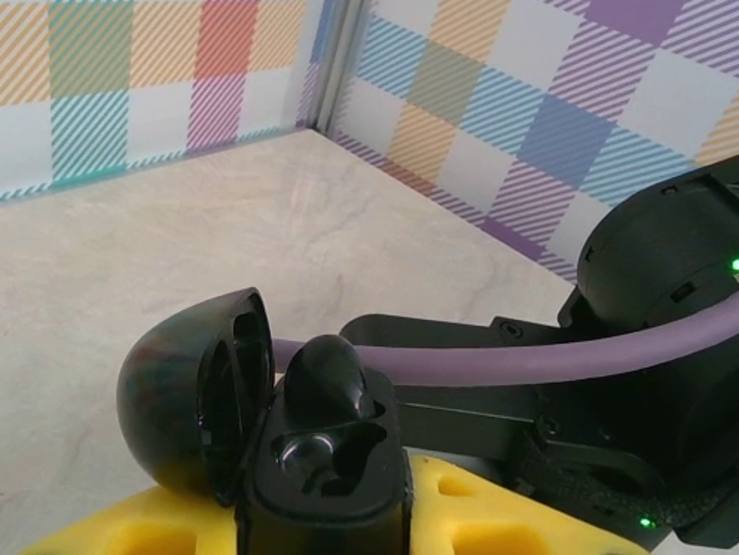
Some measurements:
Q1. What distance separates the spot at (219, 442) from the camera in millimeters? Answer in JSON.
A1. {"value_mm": 68}

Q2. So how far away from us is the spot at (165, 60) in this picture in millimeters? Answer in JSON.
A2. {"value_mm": 612}

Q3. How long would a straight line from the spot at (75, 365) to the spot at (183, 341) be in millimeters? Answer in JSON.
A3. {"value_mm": 374}

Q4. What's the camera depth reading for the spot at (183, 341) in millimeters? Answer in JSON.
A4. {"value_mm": 72}

